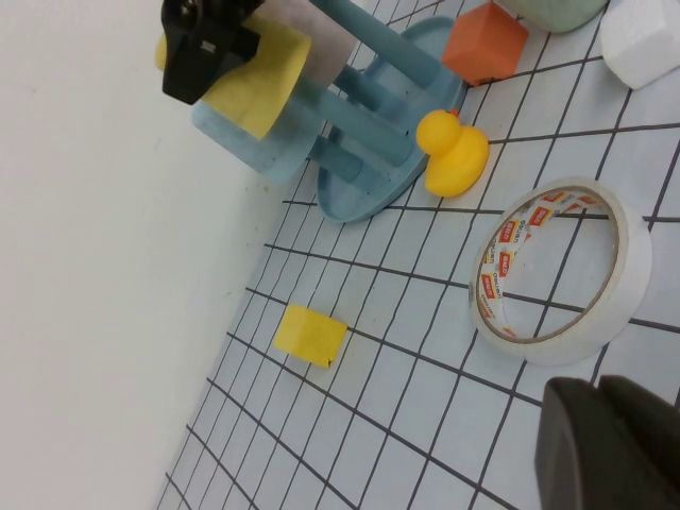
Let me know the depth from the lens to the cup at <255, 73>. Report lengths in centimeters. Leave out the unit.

40.7

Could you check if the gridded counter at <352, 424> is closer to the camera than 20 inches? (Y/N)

Y

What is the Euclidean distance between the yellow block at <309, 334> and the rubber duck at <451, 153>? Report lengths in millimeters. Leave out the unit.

159

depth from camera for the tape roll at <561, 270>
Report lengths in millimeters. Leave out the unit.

329

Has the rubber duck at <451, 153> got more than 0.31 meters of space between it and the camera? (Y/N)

Y

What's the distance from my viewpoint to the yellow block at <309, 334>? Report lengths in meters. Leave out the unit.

0.460

